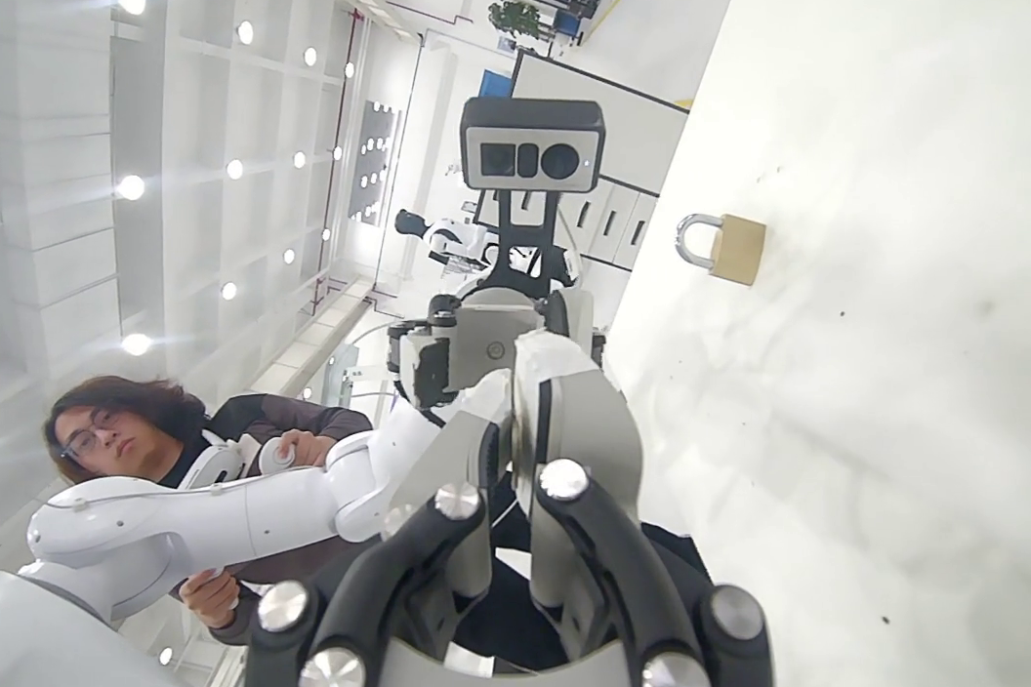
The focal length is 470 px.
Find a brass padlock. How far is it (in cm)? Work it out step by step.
Position in the image: (739, 239)
Endpoints: (710, 272), (727, 213)
Apparent size = √((727 − 710)² + (272 − 213)²) = 61 px
Physical size ≈ 4.3 cm
Distance from the camera = focal length × physical size ÷ apparent size = 470 × 4.3 ÷ 61 = 33.1 cm
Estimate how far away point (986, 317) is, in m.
0.170
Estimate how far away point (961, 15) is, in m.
0.200
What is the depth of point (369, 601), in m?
0.072
